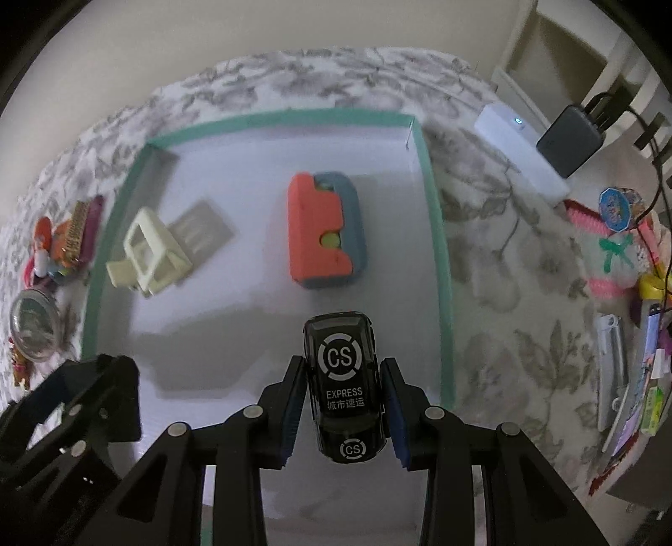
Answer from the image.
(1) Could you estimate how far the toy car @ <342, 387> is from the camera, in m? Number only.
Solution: 0.095
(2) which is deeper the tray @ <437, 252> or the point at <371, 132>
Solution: point at <371, 132>
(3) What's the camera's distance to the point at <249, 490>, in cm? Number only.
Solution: 4.5
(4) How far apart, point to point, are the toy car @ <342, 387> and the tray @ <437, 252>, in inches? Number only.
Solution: 3.3
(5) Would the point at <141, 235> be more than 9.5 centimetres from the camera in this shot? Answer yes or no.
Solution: yes
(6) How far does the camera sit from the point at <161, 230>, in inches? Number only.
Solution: 4.9
